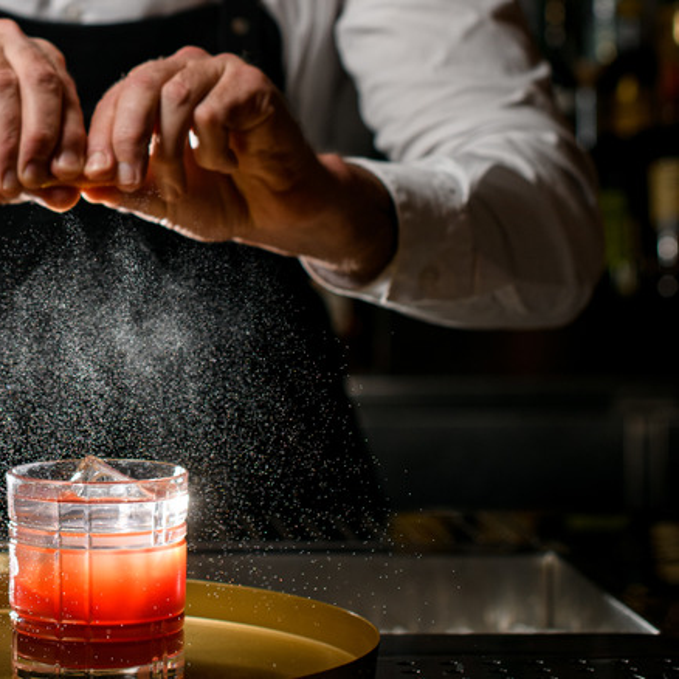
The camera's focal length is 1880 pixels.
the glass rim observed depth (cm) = 92.8
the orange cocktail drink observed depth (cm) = 86.4
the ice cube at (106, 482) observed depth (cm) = 86.3
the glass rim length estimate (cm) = 8.4
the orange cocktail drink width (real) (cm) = 8.3
